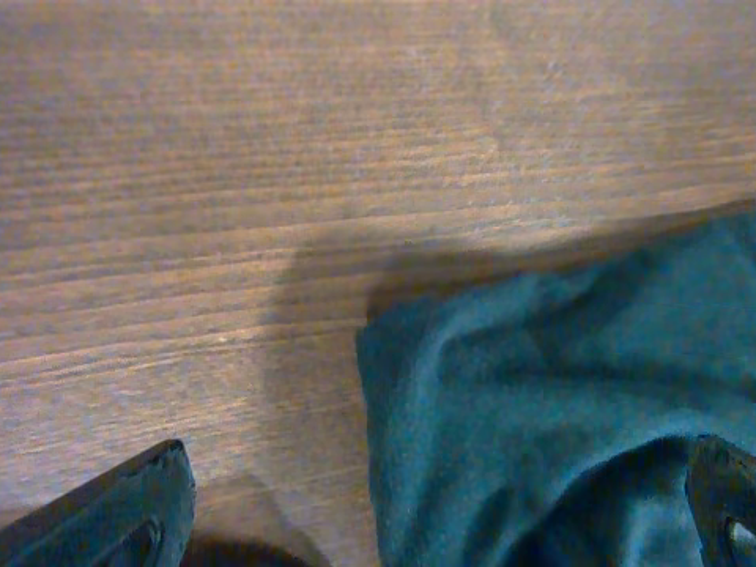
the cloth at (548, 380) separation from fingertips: 6.9 centimetres
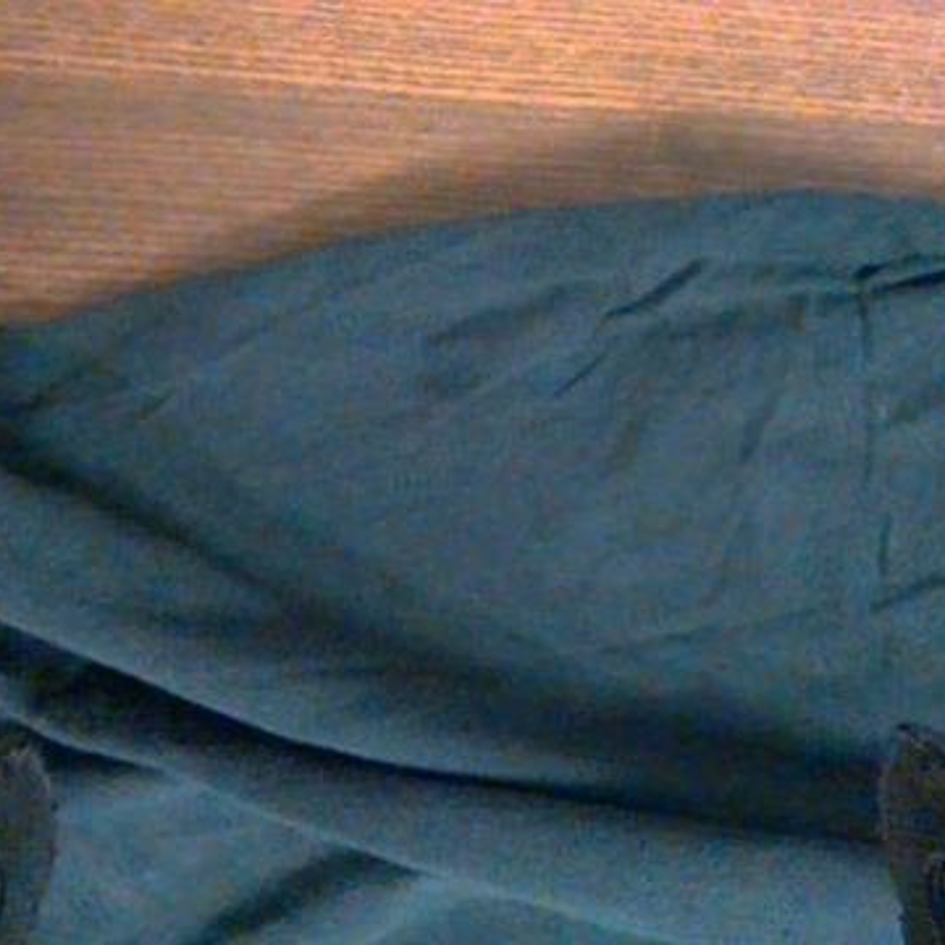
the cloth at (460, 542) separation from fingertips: 11.6 centimetres
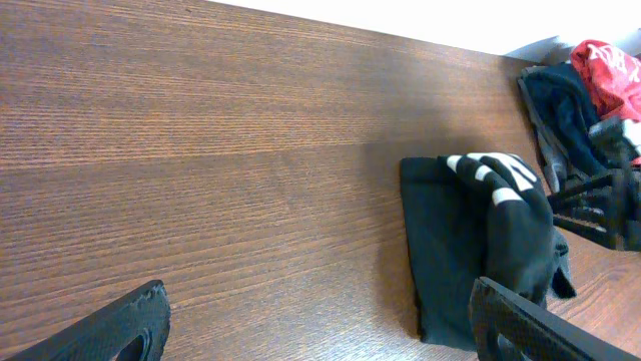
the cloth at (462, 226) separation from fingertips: 30.1 centimetres
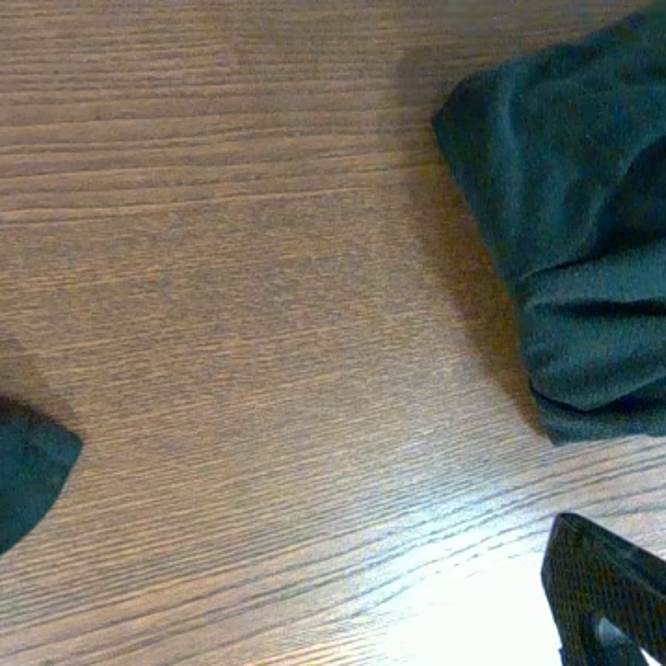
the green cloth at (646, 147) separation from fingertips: 21.3 centimetres
